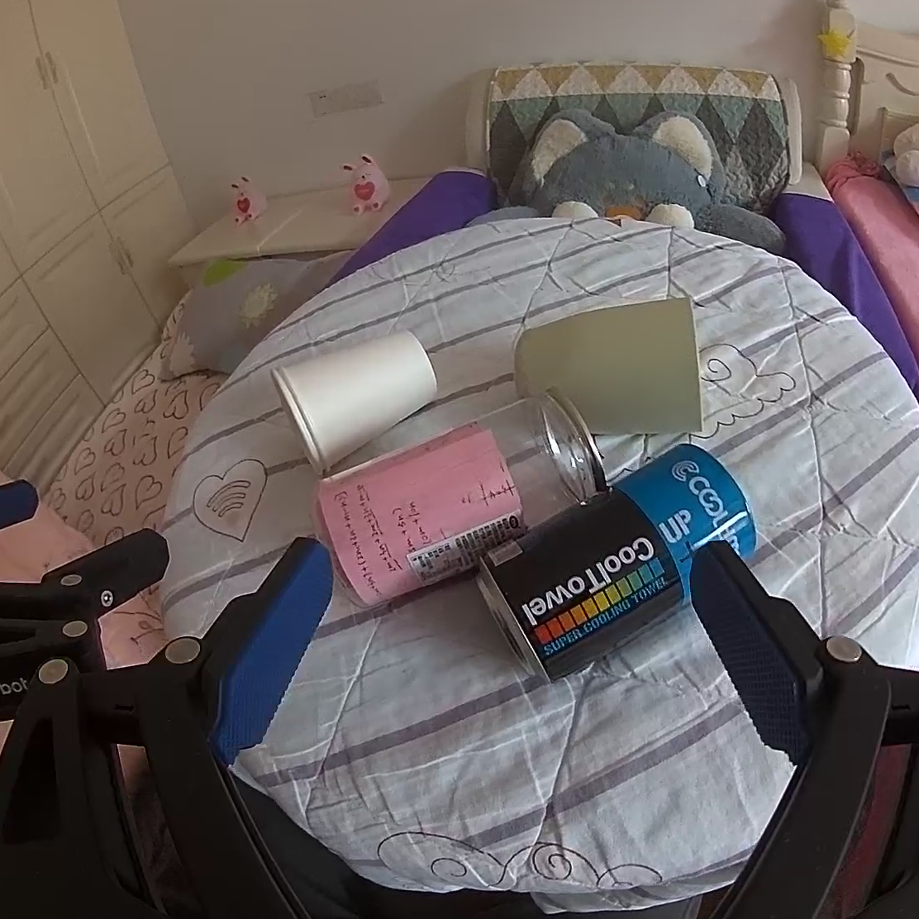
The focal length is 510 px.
<question>Ranked by vertical place in the image, with rank 1 nearest the top edge, which of the grey cat plush @ 662,174 or the white paper cup @ 340,398 has the lower-numbered rank?</question>
<answer>the grey cat plush</answer>
<question>Of the grey cat plush @ 662,174 and the white paper cup @ 340,398, how many sit further left in the photo than the white paper cup @ 340,398: none or one?</question>
<answer>none</answer>
<question>Sorting the grey cat plush @ 662,174 and the white paper cup @ 340,398 by pixel x in descending order, which comes first, the white paper cup @ 340,398 or the grey cat plush @ 662,174?</question>
<answer>the grey cat plush</answer>
